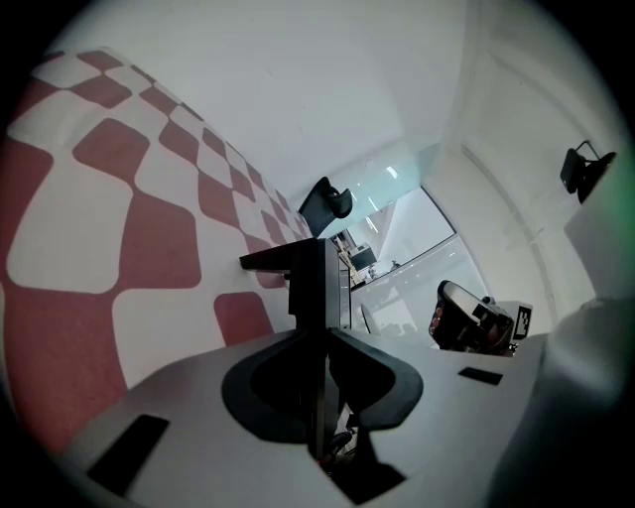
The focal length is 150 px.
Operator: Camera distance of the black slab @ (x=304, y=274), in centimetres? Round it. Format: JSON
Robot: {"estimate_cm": 11}
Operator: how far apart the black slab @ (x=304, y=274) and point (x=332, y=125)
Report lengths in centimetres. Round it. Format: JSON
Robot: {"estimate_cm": 110}
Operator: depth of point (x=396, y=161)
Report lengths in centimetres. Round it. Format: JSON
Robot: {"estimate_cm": 129}
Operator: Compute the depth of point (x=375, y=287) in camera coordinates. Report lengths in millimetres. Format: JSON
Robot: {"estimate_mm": 1982}
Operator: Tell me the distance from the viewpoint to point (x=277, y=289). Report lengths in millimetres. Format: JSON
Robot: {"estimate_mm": 200}
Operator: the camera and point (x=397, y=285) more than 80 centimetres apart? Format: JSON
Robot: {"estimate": true}
